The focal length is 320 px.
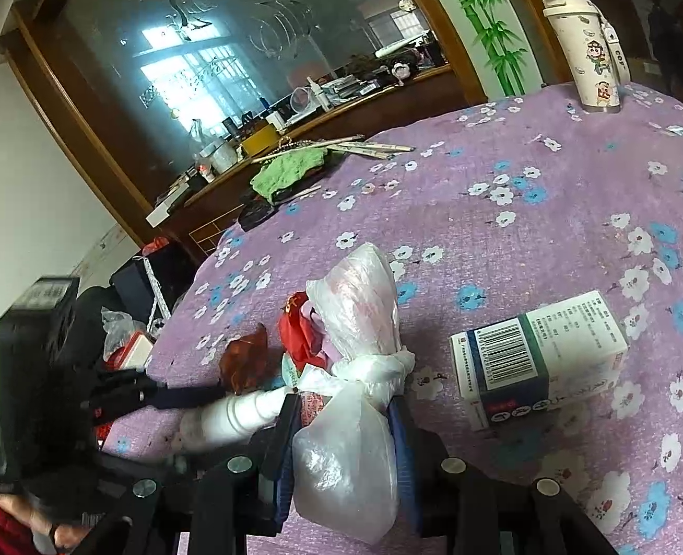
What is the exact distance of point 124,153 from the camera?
105.9cm

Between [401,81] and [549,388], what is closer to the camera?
[549,388]

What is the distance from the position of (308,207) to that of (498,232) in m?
0.309

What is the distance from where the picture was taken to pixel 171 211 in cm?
101.9

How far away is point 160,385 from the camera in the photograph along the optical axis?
189 millimetres

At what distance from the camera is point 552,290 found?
0.165m

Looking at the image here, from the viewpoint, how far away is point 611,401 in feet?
0.325

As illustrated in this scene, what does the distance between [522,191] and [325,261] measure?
20.6 cm

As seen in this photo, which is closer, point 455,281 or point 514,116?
point 455,281

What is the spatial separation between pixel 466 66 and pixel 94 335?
156.3cm

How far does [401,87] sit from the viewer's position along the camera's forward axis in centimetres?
65.6

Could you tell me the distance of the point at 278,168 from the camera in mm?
559

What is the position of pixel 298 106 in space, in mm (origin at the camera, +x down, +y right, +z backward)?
(-472, -114, -784)

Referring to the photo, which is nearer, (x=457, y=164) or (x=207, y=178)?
(x=457, y=164)

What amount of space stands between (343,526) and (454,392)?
0.093 m

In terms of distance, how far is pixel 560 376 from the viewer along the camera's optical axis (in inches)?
3.88

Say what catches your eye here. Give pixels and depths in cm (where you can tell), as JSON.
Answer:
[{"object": "barcoded box", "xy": [541, 357], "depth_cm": 10.6}, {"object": "knotted clear plastic bag", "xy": [348, 462]}]

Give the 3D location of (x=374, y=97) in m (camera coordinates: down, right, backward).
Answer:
(-0.435, 0.077, -0.680)
